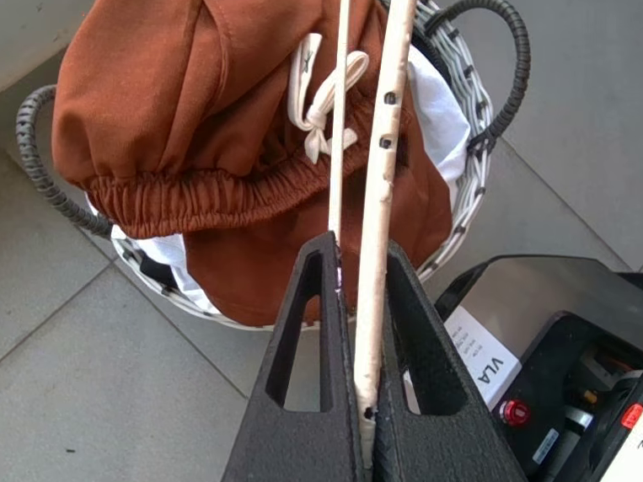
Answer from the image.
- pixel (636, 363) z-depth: 0.646 metres.
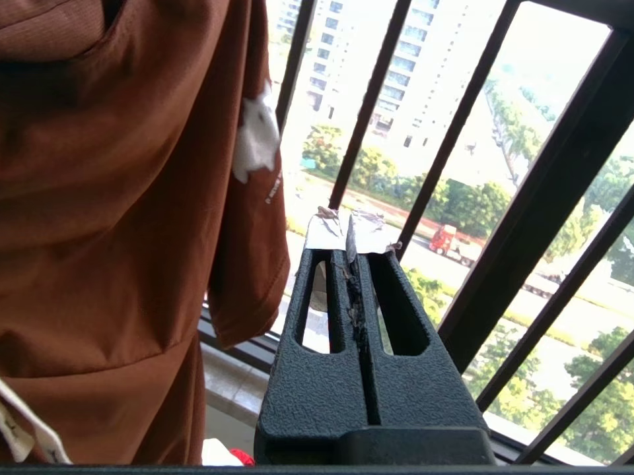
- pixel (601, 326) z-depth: 0.651 metres.
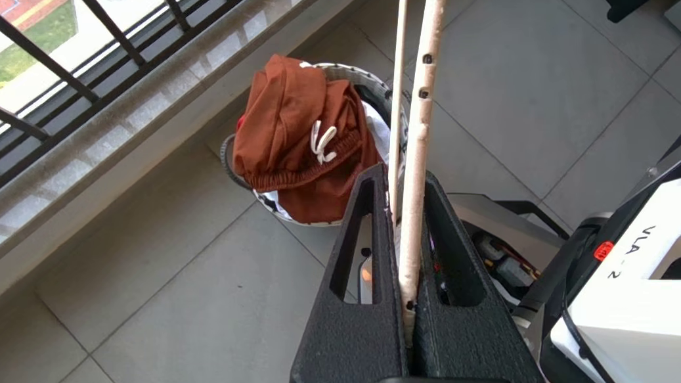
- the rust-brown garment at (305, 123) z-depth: 0.819 metres.
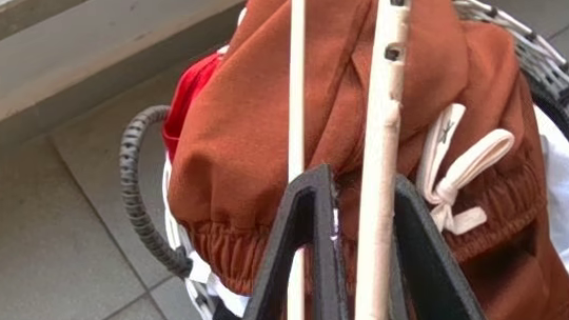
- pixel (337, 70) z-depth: 0.402 metres.
